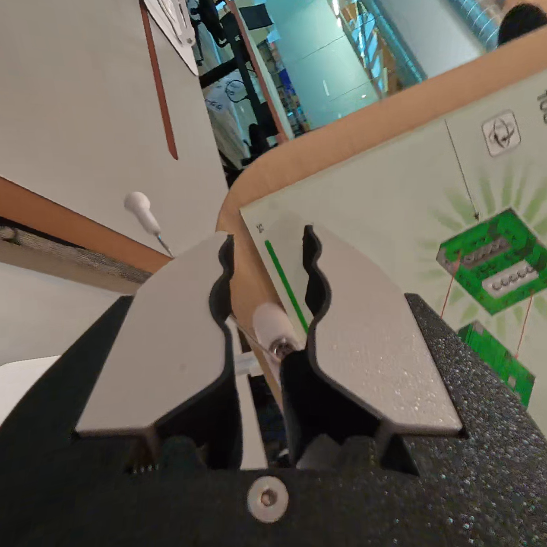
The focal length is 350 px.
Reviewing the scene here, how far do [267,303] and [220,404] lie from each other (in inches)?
3.32

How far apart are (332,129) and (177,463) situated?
0.453 ft

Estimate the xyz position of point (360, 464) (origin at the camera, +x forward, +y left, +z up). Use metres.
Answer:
(0.058, -0.014, -0.031)

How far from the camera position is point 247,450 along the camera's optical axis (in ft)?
1.408

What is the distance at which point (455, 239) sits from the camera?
0.160 meters

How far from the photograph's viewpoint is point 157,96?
0.442m

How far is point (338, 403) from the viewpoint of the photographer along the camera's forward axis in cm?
6.9

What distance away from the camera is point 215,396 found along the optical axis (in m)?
0.071

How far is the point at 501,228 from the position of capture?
6.37 inches

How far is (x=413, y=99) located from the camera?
0.151 m

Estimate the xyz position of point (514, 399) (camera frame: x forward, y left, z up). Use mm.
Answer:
(69, -47, -24)

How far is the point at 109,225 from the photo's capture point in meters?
0.258

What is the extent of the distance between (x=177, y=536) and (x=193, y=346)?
37 millimetres

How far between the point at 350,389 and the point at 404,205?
110 millimetres

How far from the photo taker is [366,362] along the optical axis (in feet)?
0.248

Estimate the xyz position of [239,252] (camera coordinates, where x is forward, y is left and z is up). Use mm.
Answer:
(154, 15, 10)
